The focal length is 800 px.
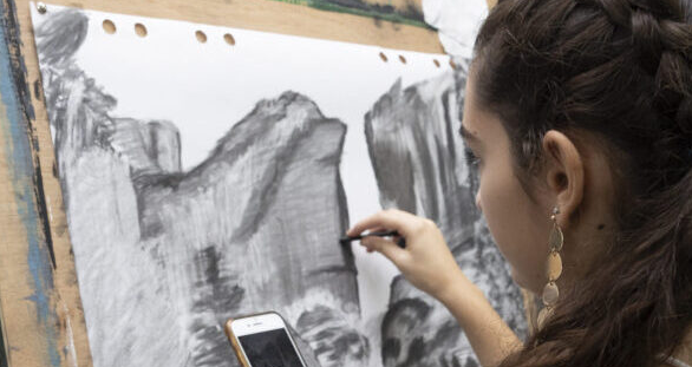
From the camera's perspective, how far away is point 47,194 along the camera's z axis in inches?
33.1

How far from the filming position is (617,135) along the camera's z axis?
676mm

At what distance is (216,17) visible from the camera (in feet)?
3.33

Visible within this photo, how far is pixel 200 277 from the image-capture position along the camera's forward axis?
938 millimetres

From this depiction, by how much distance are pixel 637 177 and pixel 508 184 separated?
0.39 feet

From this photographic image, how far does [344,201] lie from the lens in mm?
1110

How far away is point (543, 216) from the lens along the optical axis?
2.42 feet

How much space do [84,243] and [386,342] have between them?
0.45 m

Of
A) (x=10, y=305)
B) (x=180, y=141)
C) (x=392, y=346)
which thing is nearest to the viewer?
(x=10, y=305)

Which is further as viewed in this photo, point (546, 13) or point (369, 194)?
point (369, 194)

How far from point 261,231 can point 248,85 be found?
0.19 meters

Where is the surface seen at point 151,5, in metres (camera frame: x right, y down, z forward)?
(-0.22, -0.21, 0.96)

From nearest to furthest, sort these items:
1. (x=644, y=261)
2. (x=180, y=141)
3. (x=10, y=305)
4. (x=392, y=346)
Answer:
(x=644, y=261)
(x=10, y=305)
(x=180, y=141)
(x=392, y=346)

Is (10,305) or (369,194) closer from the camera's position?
(10,305)

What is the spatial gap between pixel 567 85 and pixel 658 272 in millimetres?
178

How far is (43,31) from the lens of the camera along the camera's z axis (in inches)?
34.1

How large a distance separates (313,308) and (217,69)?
32 centimetres

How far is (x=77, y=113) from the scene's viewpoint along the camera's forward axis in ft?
2.86

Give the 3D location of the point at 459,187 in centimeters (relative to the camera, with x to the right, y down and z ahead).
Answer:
(19, 1, 129)

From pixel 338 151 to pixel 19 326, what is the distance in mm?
480

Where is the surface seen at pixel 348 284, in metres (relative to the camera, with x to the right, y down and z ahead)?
(0.00, 0.14, 1.08)

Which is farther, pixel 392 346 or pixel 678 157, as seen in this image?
pixel 392 346

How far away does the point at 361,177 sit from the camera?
1.14 metres
